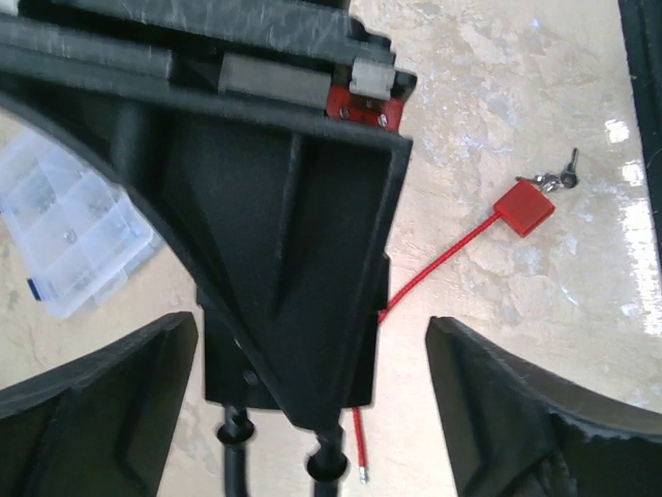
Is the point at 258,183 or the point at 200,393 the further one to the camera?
the point at 200,393

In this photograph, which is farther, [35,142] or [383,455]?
[35,142]

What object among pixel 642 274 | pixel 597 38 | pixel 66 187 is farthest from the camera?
pixel 66 187

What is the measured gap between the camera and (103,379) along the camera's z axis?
0.291 ft

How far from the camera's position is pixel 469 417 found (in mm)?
106

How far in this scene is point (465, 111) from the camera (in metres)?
0.375

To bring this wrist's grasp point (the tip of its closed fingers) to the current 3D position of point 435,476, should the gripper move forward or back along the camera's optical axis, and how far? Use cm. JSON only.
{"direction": "forward", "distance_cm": 19.7}

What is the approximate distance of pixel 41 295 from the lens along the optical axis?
43.6 cm

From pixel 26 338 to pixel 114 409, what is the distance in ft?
1.647

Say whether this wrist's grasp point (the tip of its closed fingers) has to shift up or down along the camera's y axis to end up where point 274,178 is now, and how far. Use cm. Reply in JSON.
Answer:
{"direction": "up", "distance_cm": 4.1}

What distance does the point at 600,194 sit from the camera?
0.336 m

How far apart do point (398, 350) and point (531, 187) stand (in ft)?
0.537

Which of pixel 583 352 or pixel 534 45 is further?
pixel 534 45

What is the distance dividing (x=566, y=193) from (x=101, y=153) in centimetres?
33.8

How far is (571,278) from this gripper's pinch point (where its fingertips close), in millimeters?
264

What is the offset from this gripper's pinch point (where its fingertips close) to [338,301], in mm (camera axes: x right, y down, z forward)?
(9, -12, -37)

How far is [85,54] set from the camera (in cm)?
9.4

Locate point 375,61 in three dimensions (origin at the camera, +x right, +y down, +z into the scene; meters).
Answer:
(0.009, -0.038, 0.092)

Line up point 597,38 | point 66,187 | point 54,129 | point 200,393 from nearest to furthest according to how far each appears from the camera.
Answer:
1. point 54,129
2. point 597,38
3. point 200,393
4. point 66,187

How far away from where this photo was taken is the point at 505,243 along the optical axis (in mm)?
352

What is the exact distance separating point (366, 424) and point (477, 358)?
29.0cm

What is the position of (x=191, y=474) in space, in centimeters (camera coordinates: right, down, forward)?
(-12.9, 20.9, 40.9)

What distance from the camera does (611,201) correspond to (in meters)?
0.333

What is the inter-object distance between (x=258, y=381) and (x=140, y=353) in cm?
3.6

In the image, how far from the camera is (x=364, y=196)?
10.0 cm

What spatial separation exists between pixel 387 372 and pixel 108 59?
0.321 m

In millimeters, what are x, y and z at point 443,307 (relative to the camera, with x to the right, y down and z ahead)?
(91, 47, 360)
